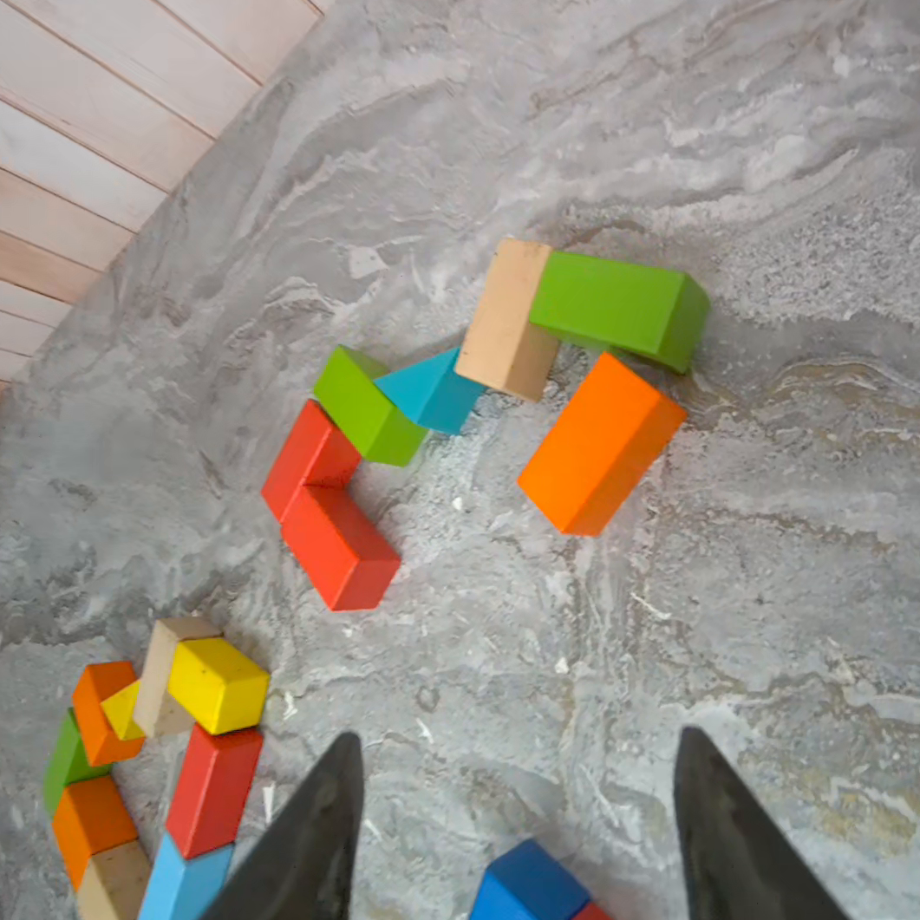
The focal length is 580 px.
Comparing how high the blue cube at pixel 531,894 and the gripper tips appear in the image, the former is lower.
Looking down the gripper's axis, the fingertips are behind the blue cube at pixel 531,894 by 5 centimetres.
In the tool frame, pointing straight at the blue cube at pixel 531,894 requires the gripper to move down.
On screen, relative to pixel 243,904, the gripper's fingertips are higher.
